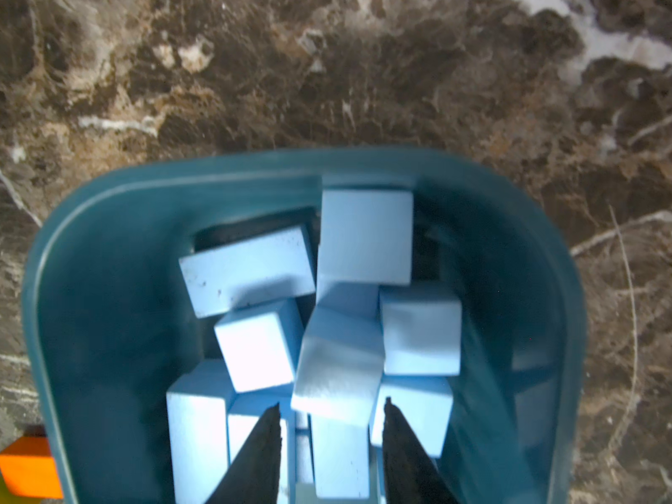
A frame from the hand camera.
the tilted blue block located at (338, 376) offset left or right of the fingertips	Right: 0.4 centimeters
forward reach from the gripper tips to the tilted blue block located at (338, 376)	1.4 centimeters
